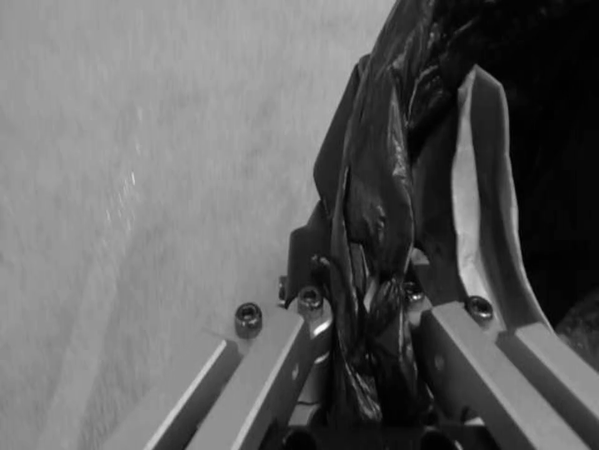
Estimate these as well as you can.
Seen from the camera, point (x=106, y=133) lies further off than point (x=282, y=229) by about 146 millimetres.
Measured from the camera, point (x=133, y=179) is 630 millimetres away.
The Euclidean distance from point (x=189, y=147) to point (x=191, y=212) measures 114 millimetres.
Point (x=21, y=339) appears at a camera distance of 493 millimetres.
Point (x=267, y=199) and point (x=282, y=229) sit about 61 millimetres from each other.
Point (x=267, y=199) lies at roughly 567 millimetres from the camera.
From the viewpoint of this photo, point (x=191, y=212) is 574 millimetres away.
